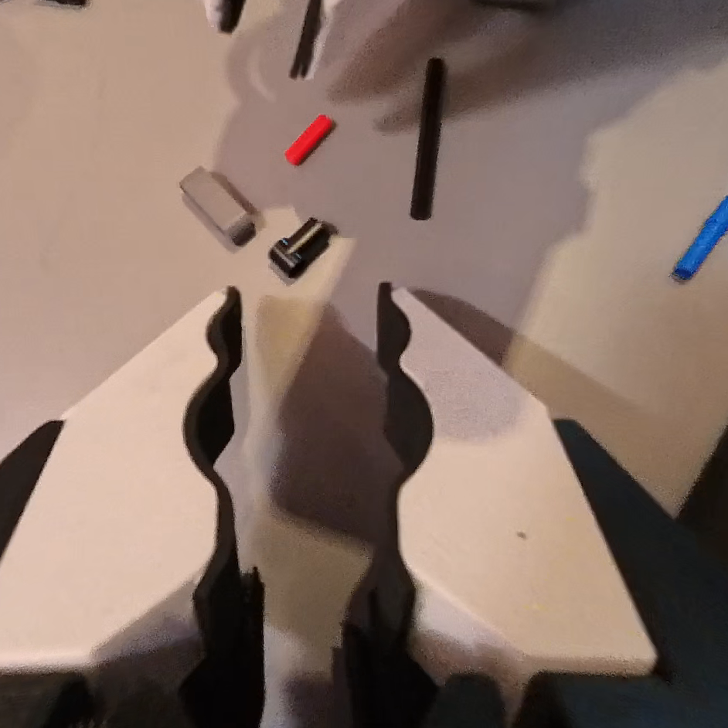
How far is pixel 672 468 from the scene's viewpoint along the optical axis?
0.157 m

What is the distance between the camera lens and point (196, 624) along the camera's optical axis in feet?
0.227

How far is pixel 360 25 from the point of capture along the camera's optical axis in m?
0.122

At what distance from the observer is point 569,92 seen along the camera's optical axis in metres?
0.177

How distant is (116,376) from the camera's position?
3.91 inches

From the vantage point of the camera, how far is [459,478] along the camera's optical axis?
0.084 m

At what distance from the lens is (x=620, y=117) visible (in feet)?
0.576

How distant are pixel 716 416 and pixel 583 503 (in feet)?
0.315

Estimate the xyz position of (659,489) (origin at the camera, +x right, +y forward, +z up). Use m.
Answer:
(0.069, 0.156, -0.030)

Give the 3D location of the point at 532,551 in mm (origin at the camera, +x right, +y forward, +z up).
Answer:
(19, 75, -22)

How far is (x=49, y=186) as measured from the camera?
0.171 m

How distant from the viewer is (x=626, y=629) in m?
0.068

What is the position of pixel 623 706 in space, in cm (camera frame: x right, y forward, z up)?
(2.4, 6.1, -3.2)
